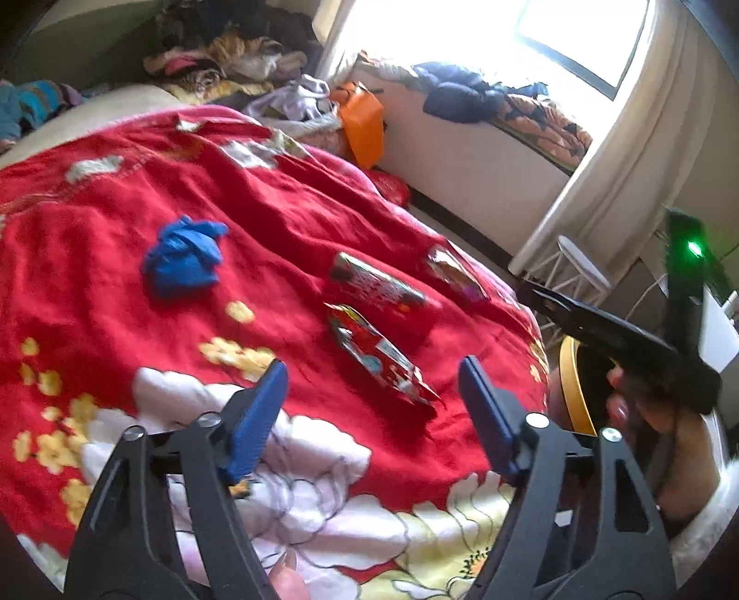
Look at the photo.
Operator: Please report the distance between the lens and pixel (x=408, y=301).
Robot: That's 21.3 centimetres.
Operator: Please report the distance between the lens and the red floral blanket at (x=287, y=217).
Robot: That's 23.7 centimetres.
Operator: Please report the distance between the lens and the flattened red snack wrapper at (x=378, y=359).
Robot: That's 17.8 centimetres.
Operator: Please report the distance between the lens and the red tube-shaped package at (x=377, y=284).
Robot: That's 21.4 centimetres.
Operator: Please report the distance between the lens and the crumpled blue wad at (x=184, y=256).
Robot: That's 15.9 centimetres.
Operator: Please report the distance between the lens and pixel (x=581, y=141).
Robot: That's 90.4 centimetres.
